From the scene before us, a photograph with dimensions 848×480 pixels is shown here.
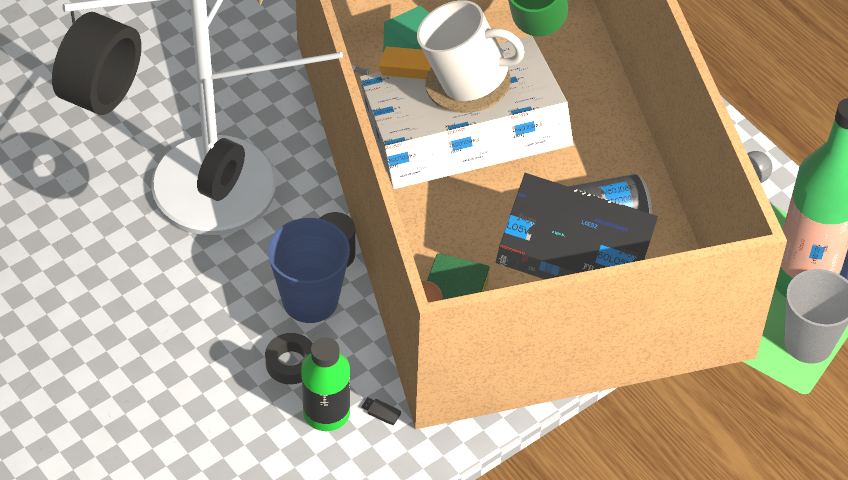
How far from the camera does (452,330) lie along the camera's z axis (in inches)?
86.37

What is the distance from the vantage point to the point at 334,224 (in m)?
2.44

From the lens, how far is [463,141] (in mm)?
2403

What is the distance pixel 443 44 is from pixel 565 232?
26.6 cm

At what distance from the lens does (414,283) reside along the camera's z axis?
85.73 inches

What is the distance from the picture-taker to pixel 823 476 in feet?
11.00

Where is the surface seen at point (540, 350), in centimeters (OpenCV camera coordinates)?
(12.5, 11.9, 226.8)

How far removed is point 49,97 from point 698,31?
1.66m

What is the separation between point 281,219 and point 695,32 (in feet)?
5.33

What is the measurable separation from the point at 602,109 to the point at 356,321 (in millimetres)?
441

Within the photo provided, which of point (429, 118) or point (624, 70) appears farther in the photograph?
point (624, 70)

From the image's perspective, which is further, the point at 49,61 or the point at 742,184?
the point at 49,61

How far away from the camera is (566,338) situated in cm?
226.2

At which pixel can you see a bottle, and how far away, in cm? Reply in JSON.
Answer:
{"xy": [326, 386], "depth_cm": 225.7}

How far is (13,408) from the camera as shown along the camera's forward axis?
2333 mm

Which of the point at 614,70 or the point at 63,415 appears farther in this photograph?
the point at 614,70

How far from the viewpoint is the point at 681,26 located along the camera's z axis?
2409 mm

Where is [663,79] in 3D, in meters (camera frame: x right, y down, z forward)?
(0.284, -0.190, 2.503)
